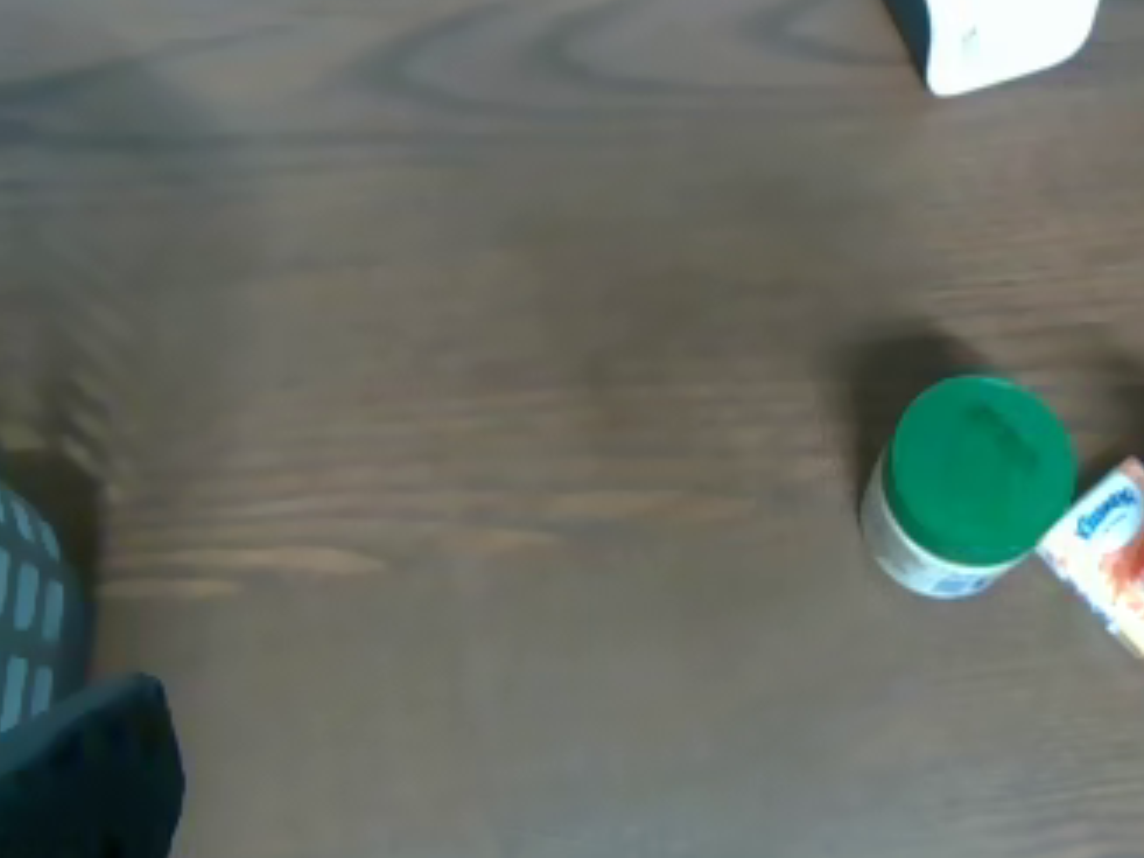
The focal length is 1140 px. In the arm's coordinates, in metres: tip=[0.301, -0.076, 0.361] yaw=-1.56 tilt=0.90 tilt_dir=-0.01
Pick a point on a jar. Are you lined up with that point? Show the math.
Jar: pixel (967, 495)
Where the gripper would land if lowered vertically: (679, 844)
Error right in the picture ≈ 0.100 m
Error up in the picture ≈ 0.113 m
Picture right, in the arm's axes = (cos(yaw), sin(yaw)) = (cos(-1.56), sin(-1.56)) = (0.011, -1.000)
Picture up, in the arm's axes = (-sin(yaw), cos(yaw)) = (1.000, 0.011)
Move = error right · picture right + error up · picture up = 0.100 · (0.011, -1.000) + 0.113 · (1.000, 0.011) = (0.114, -0.099) m
Goal = tip + move = (0.301, -0.076) + (0.114, -0.099) = (0.415, -0.175) m
Length of the move = √(0.114² + (-0.099)²) = 0.151 m
Lined up (within 0.02 m)? 0.151 ≥ 0.02, so no
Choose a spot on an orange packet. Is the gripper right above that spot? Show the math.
Orange packet: pixel (1124, 544)
Where the gripper would land if lowered vertically: (679, 844)
Error right in the picture ≈ 0.174 m
Error up in the picture ≈ 0.109 m
Picture right, in the arm's axes = (cos(yaw), sin(yaw)) = (cos(-1.56), sin(-1.56)) = (0.011, -1.000)
Picture up, in the arm's axes = (-sin(yaw), cos(yaw)) = (1.000, 0.011)
Move = error right · picture right + error up · picture up = 0.174 · (0.011, -1.000) + 0.109 · (1.000, 0.011) = (0.111, -0.173) m
Goal = tip + move = (0.301, -0.076) + (0.111, -0.173) = (0.412, -0.249) m
Length of the move = √(0.111² + (-0.173)²) = 0.206 m
Lined up (within 0.02 m)? 0.206 ≥ 0.02, so no
